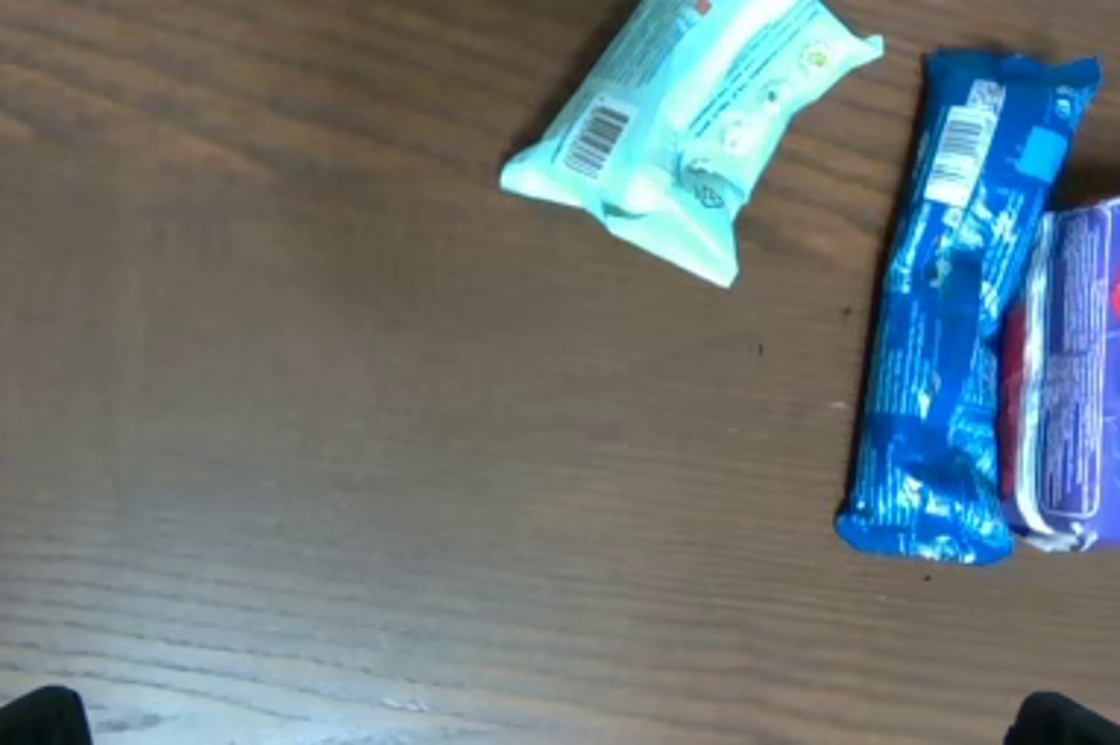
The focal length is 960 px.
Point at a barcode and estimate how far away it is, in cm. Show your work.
Location: (596, 142)
Endpoints: (580, 170), (614, 106)
Apparent span = sqrt((614 - 580)^2 + (170 - 106)^2) = 72 px
Actual span: about 2.4 cm
Distance from the camera = focal length * actual span / apparent span = 960 * 2.4 / 72 = 32.0 cm
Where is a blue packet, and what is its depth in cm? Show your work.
Location: (1007, 101)
Endpoints: (919, 555), (1015, 57)
Apparent span = sqrt((1015 - 919)^2 + (555 - 57)^2) = 507 px
Actual span: about 18.8 cm
Distance from the camera = focal length * actual span / apparent span = 960 * 18.8 / 507 = 35.6 cm
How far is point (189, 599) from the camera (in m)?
0.31
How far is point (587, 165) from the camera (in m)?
0.31
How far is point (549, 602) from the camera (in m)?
0.34
